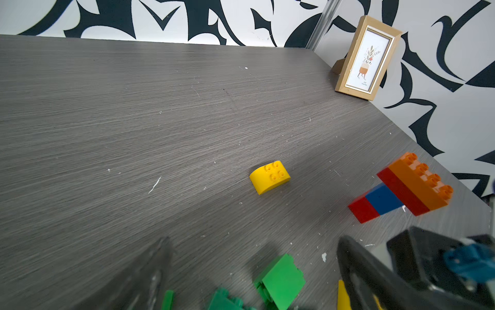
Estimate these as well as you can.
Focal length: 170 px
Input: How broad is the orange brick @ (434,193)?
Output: 3.3 centimeters
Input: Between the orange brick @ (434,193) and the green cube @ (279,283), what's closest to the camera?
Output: the green cube
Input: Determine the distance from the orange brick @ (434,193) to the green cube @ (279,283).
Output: 20.3 centimeters
